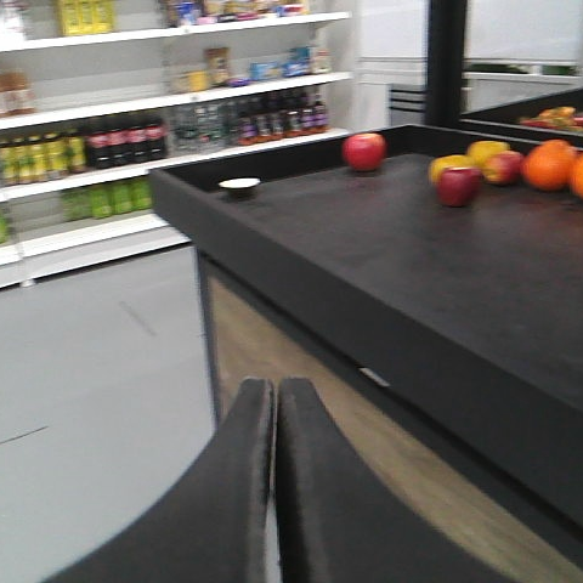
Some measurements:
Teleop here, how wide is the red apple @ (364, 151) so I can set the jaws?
10.0 cm
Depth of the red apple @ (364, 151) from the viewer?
139.7 cm
